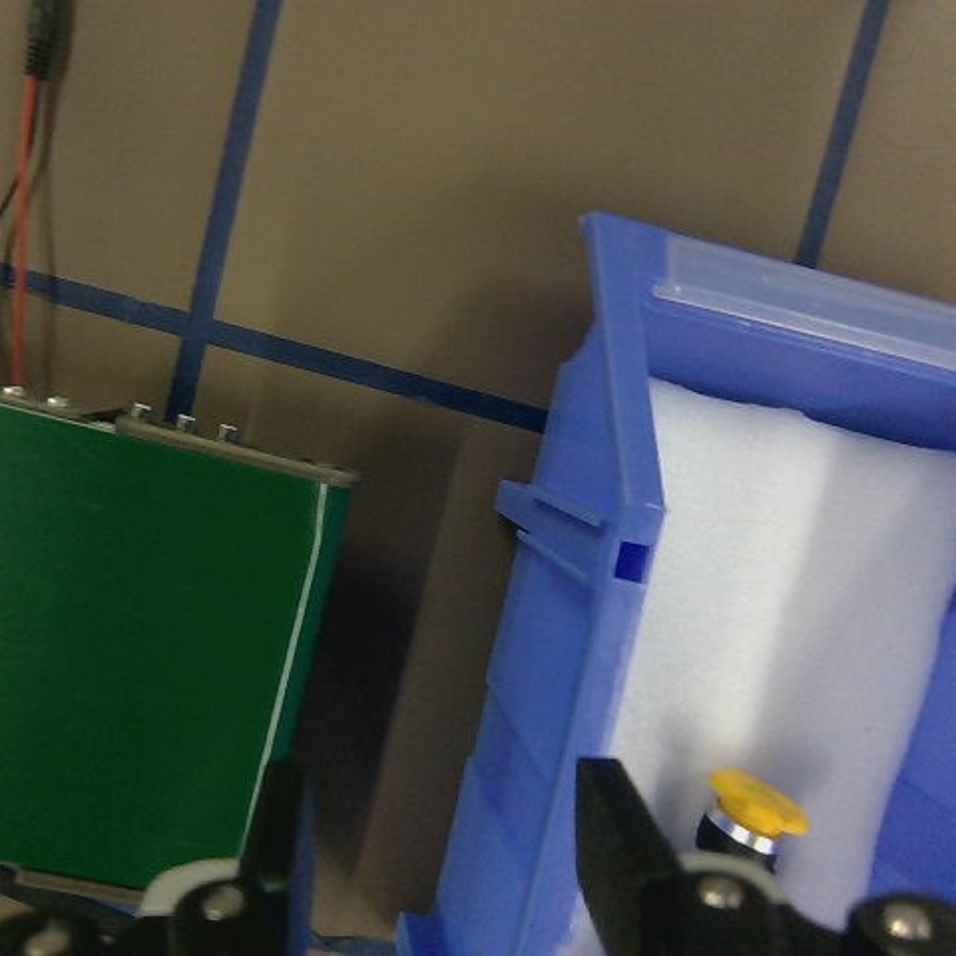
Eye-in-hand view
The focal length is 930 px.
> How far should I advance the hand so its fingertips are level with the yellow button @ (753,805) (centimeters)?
18.0 centimeters
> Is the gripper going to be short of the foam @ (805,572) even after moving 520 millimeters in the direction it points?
nope
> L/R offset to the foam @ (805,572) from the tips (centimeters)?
right 15.9 centimeters
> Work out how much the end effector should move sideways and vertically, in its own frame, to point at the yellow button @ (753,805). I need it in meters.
right 0.130 meters, down 0.086 meters
